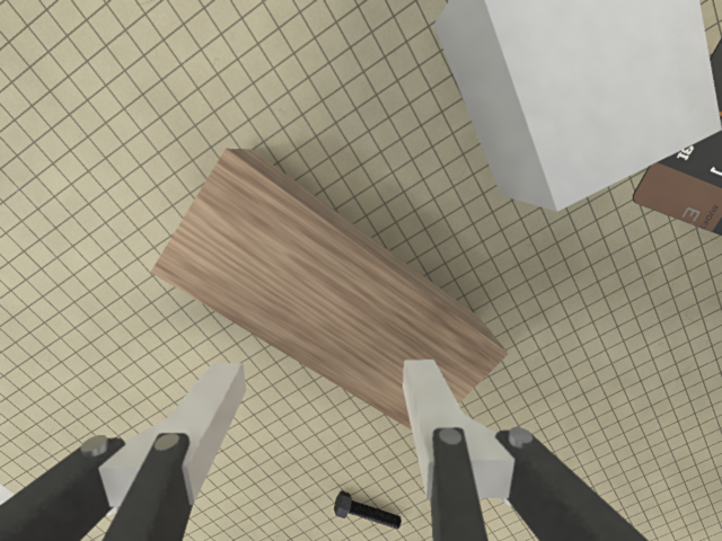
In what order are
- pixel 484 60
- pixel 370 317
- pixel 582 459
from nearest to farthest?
pixel 484 60, pixel 370 317, pixel 582 459

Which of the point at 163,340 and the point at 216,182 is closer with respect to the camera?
the point at 216,182

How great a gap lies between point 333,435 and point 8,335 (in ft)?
0.462

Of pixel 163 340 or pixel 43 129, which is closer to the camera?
pixel 43 129

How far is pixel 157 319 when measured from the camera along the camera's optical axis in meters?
0.142

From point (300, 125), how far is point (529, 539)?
0.236 meters

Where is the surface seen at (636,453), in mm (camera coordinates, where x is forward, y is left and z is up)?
(174, -137, -91)

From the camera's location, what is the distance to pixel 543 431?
0.168m

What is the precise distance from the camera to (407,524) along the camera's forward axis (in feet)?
0.605

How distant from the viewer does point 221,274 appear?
108 mm

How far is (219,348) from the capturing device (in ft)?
0.484

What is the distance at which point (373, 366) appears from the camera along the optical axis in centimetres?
12.0

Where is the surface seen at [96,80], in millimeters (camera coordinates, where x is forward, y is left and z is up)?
(115, 86, 62)

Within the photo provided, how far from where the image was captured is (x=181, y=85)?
11.6cm

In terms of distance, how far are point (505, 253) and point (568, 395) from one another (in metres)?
0.078

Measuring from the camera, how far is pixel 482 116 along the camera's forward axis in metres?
0.112

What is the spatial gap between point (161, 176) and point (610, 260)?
0.174m
